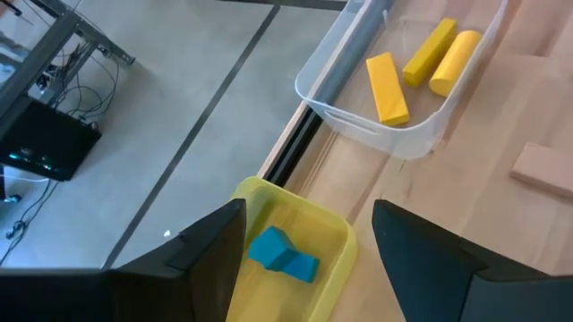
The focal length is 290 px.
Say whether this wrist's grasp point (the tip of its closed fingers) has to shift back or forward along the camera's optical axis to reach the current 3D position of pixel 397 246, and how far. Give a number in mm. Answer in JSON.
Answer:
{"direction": "back", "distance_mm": 20}

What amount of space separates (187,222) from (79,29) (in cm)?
182.7

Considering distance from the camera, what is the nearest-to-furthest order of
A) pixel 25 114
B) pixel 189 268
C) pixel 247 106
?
pixel 189 268 → pixel 247 106 → pixel 25 114

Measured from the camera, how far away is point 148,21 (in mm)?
2679

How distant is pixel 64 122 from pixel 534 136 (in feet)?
8.386

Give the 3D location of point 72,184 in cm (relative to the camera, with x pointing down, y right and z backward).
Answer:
(15.8, -161.6, -214.4)

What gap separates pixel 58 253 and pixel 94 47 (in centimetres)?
161.5

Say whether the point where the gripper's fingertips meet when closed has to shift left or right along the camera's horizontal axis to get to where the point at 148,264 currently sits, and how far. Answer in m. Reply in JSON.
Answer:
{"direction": "left", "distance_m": 0.039}

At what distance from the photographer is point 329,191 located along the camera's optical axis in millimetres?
320

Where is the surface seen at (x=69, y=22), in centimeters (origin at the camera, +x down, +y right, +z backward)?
(-103.6, -160.9, -210.7)

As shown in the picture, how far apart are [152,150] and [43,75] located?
143.1 centimetres

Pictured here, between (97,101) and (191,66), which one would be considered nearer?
(191,66)

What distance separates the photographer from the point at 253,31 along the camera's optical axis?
193.8 cm

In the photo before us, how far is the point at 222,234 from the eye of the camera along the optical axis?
7.5cm

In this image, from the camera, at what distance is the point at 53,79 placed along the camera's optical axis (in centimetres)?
235.3

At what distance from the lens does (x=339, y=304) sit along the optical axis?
0.270 m

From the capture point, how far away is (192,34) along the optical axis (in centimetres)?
227.2

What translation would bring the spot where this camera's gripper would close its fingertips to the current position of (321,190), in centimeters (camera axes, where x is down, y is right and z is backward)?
(1.1, 2.7, -21.5)

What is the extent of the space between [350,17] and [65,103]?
2.873m

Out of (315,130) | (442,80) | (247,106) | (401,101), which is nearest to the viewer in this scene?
(442,80)

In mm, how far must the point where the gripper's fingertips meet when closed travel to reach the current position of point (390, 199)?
201

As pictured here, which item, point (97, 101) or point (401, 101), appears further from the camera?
point (97, 101)

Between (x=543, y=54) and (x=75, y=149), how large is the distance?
8.555ft

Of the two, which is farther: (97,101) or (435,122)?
(97,101)

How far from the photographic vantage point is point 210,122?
5.737 feet

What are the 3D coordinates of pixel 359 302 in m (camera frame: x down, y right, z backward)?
(0.127, 0.065, -0.264)

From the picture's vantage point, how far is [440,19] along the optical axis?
1.120 ft
